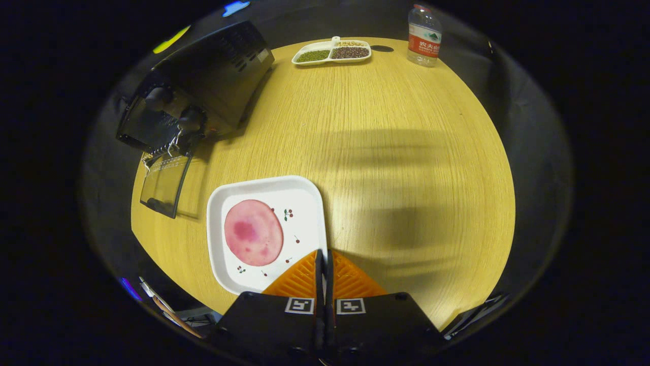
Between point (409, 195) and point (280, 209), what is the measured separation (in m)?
0.135

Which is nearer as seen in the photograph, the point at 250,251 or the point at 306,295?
the point at 306,295

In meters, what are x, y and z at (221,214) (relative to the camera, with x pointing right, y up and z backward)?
(-0.145, -0.044, -0.182)

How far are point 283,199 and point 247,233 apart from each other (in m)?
0.067

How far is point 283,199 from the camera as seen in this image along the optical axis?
0.172 metres

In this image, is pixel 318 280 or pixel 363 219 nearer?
pixel 318 280

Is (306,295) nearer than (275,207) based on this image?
Yes

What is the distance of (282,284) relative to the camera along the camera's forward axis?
8.5 centimetres

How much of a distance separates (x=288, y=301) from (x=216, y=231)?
17.0cm

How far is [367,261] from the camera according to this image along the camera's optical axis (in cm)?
14.1

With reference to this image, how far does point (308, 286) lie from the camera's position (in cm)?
8.5

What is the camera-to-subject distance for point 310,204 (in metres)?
0.166

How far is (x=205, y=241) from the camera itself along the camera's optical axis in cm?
18.6

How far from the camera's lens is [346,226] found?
0.506 ft

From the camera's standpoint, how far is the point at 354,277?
0.097 m

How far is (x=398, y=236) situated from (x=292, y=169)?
14.0 cm

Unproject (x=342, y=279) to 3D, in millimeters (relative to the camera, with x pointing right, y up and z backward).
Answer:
(8, -74, -95)

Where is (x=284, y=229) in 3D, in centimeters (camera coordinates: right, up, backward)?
(-4.8, -5.2, -16.3)

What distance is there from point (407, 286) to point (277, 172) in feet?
0.679

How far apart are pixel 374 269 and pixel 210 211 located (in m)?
0.211

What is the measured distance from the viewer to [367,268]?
0.139 meters
